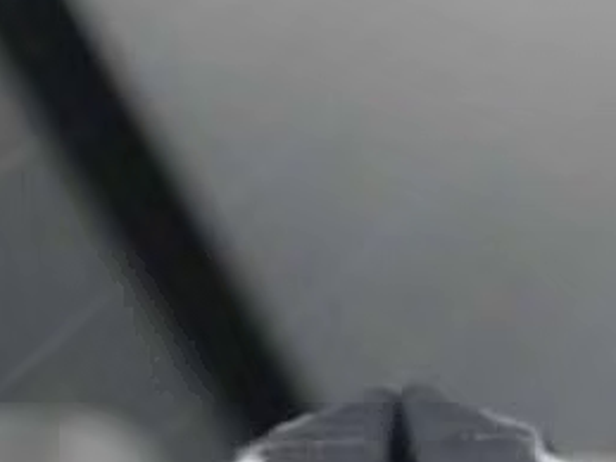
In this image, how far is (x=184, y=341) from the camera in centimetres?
42.3

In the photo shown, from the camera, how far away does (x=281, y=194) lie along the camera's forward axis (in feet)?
1.41

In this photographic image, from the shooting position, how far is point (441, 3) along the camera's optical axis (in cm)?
44.7

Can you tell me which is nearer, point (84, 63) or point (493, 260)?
point (84, 63)

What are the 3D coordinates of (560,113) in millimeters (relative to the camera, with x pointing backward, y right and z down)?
(-480, 80, -37)

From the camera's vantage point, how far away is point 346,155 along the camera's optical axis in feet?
1.45

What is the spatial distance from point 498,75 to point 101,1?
5.22 inches

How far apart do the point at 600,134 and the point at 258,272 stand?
0.13 metres

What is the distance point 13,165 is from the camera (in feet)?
1.28

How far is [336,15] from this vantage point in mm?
429

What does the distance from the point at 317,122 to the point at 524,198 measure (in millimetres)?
87

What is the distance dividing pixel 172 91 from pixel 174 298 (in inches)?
2.18

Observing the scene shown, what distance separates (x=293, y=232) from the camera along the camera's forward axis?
1.430 feet

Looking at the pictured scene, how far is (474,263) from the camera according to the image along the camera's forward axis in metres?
0.48

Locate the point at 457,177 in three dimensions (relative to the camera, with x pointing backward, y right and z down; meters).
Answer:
(-0.467, 0.046, -0.016)

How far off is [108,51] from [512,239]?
159mm

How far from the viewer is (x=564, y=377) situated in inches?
20.71

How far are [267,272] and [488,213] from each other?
0.09 metres

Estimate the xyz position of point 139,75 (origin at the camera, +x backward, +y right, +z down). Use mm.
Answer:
(-398, -43, -40)
